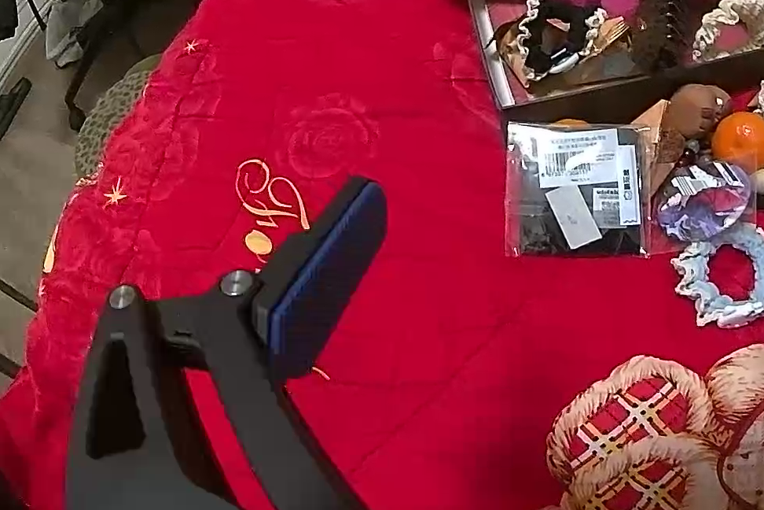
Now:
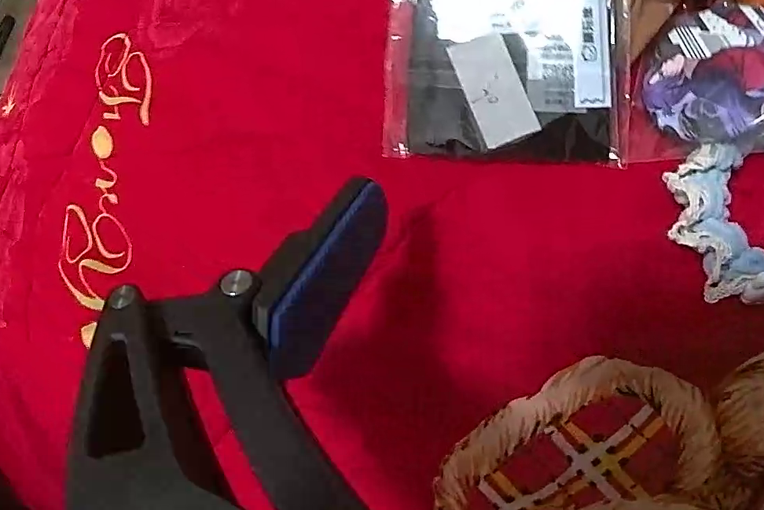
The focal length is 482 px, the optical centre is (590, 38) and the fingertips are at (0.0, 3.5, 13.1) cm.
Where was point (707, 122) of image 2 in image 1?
[694, 230]
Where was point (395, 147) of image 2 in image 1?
[512, 250]
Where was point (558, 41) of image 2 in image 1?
[610, 188]
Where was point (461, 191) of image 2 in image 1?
[555, 273]
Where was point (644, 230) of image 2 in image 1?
[661, 289]
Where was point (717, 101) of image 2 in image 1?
[700, 218]
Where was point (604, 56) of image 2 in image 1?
[635, 196]
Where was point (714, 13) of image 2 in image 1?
[698, 167]
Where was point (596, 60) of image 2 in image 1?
[631, 198]
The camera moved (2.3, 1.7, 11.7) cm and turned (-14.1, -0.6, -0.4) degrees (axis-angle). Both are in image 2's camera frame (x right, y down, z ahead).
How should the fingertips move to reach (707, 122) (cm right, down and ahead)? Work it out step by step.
In image 1: (694, 230)
Lens distortion: too large to triangulate
Depth ≈ 13.9 cm
Right of the camera = (x - centre x) × depth / focal length = (707 - 590) × 13.9 / 482 = 3.4 cm
Down from the camera = (y - centre y) × depth / focal length = (122 - 38) × 13.9 / 482 = 2.4 cm
From the fingertips = (right, down, depth) - fingertips = (3.4, 2.4, 13.9) - (0.0, 3.5, 13.1) = (3.4, -1.1, 0.8) cm
Between the fingers? maybe
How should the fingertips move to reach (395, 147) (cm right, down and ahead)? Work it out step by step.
In image 1: (512, 250)
Lens distortion: large, but it has little effect on this depth
Corrected for the turn = (512, 250) rotated by (14.1, 0.6, 0.4) degrees = (522, 119)
Parallax in x = 522 - 395 = 127 px
Pixels from centre = 522 - 590 = -68 px
Depth = (focal length × move right - pixels from centre × move ahead) / parallax = (482 × 2.3 - (-68) × 11.7) / 127 = (1108.6 - (-795.6)) / 127 = 1904.2 / 127 = 15.0 cm
Right of the camera ≈ -6.5 cm
Down from the camera ≈ 3.7 cm
From the fingertips = (right, down, depth) - fingertips = (-6.5, 3.7, 15.0) - (0.0, 3.5, 13.1) = (-6.5, 0.2, 1.9) cm
Between the fingers? no
